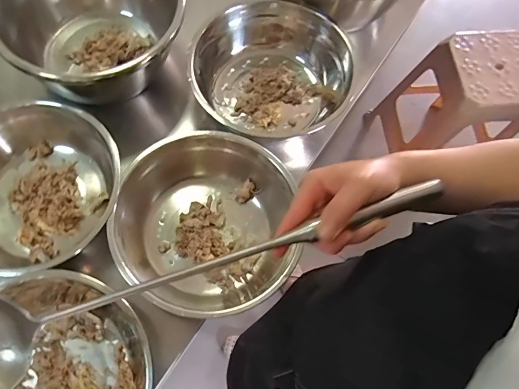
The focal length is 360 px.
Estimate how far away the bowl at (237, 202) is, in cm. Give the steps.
Endpoints: (109, 247), (300, 247)
Actual span ~ 29.1 cm
Span in the image = 300 - 109 = 191 px
Distance from the camera = focal length * actual span / span in the image = 360 * 29.1 / 191 = 54.8 cm
